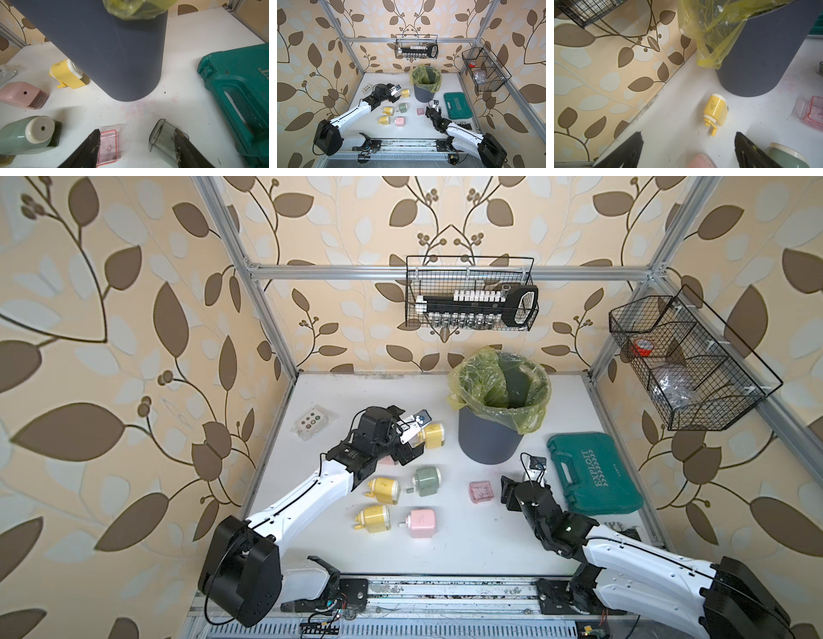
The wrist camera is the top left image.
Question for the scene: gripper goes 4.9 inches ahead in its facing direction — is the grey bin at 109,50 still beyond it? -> no
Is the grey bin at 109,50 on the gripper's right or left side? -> Pretty sure it's left.
